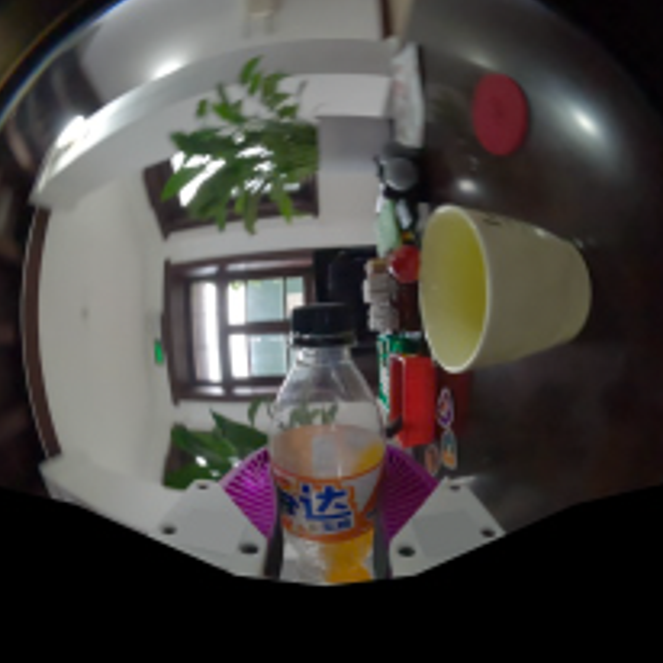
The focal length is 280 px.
**Question:** How far is the leafy green plant at <239, 149> from where the picture was taken?
**Answer:** About 542 mm from the camera.

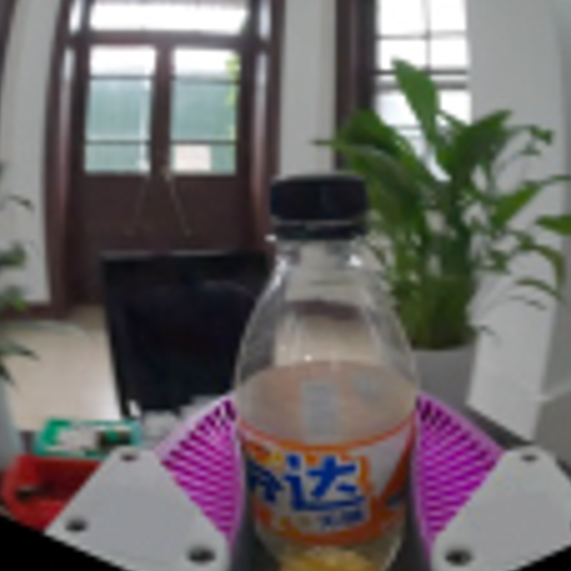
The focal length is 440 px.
**Question:** How far is the dark cap at <323, 207> from where the picture was taken?
**Answer:** About 101 mm from the camera.

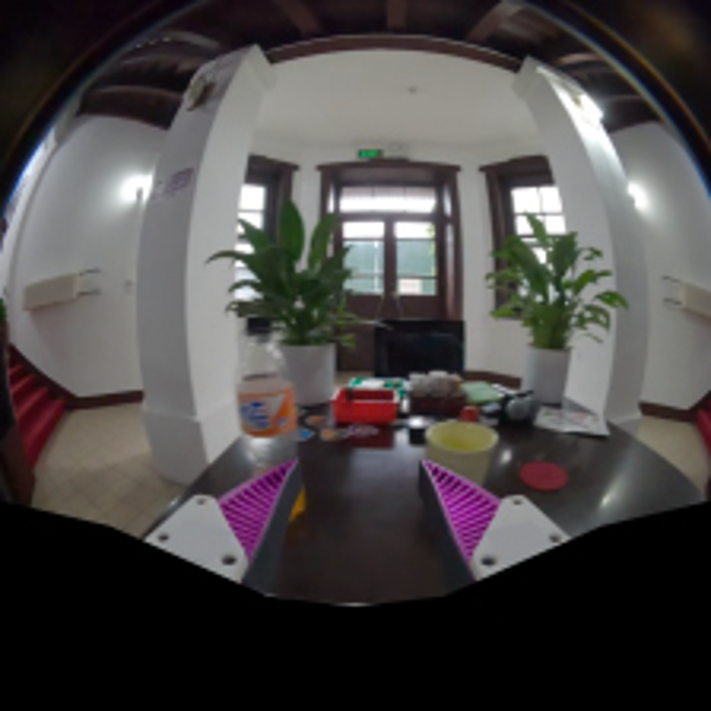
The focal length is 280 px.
**Question:** How far is the double door at <395, 249> from where the picture was taken?
**Answer:** About 3701 mm from the camera.

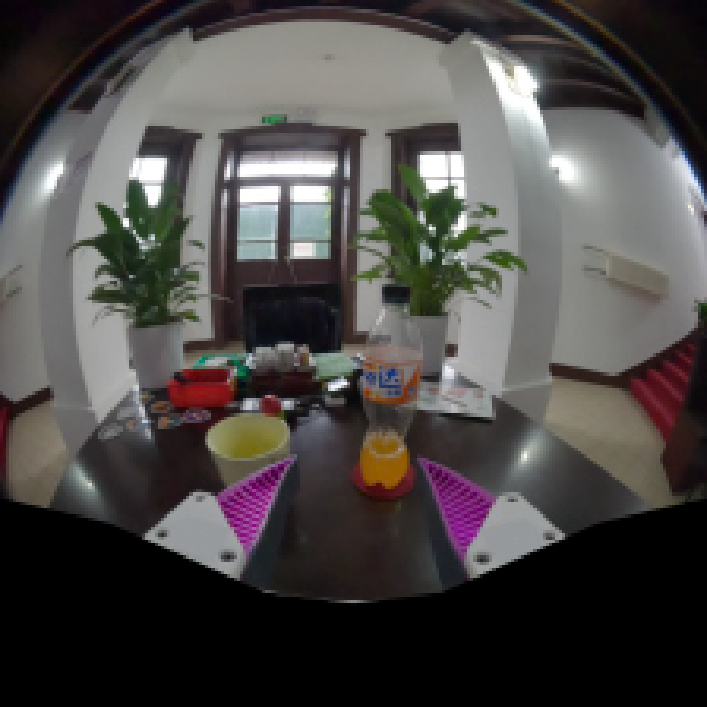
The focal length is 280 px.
**Question:** How far is point <175, 235> from where the picture was taken?
**Answer:** About 493 mm from the camera.

